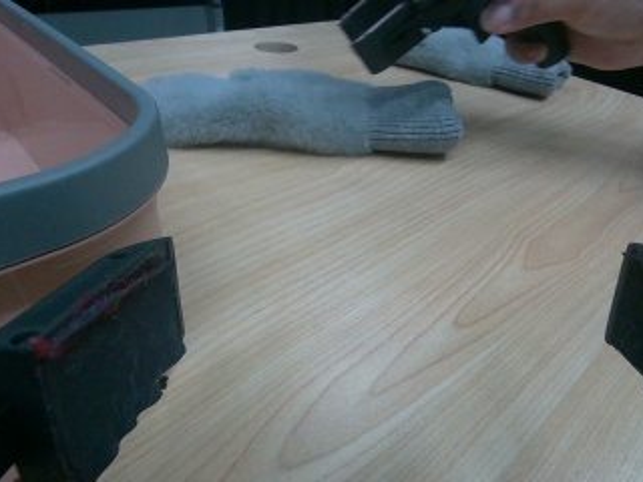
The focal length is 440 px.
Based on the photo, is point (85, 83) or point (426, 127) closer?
point (85, 83)

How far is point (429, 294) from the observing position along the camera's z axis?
0.639 ft

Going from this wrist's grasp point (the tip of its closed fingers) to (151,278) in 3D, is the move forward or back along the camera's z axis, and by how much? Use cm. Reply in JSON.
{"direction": "back", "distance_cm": 3.6}

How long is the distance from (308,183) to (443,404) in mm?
157

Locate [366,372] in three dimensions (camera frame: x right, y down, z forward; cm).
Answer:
(1.7, 4.9, 16.1)

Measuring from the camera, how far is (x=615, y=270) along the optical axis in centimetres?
21.3

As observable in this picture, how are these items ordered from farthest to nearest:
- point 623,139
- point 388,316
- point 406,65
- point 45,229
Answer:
point 406,65, point 623,139, point 388,316, point 45,229

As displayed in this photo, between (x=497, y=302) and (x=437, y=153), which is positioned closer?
(x=497, y=302)

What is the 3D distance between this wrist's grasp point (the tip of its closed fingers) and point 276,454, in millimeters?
71

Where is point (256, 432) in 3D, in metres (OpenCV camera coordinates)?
(-0.021, 0.062, 0.142)

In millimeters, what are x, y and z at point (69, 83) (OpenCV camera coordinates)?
(-91, -57, 164)

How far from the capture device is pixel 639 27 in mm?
242

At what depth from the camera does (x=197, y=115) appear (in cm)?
28.8

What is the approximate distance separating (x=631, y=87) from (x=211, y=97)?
1.568 ft

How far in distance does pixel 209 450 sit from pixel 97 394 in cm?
8.6

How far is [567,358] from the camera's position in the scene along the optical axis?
0.551 ft

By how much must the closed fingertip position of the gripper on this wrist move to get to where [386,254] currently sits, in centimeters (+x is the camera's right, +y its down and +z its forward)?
(1.5, -0.1, 10.4)

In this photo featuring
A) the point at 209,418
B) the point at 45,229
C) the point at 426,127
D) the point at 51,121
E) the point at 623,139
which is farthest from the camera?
the point at 623,139

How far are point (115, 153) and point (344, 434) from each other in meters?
0.107

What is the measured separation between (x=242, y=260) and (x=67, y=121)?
0.298 ft

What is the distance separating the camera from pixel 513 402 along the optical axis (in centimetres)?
15.2

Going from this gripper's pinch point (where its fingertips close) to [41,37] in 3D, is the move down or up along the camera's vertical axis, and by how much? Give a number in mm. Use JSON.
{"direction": "up", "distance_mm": 85}

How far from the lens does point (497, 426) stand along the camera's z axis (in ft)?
0.474

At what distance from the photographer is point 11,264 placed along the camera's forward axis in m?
0.086

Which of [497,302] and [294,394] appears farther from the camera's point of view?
[497,302]

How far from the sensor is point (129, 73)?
406 millimetres

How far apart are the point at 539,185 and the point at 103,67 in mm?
255
